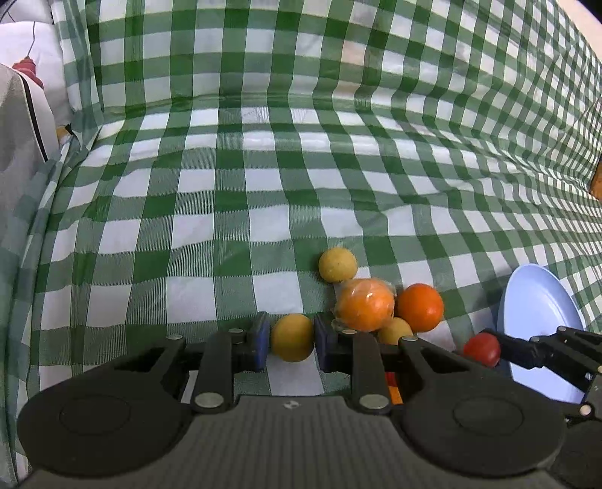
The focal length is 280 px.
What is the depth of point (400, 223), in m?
0.246
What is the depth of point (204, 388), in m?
0.064
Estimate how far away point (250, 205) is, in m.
0.226
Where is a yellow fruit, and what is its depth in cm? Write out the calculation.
Pixel: (292, 337)
Edges: (292, 313), (292, 362)
Size in pixels = 362 − 313 = 49 px
Physical size ≈ 2.7 cm
Depth = focal length × physical size / size in pixels = 280 × 2.7 / 49 = 15.4 cm
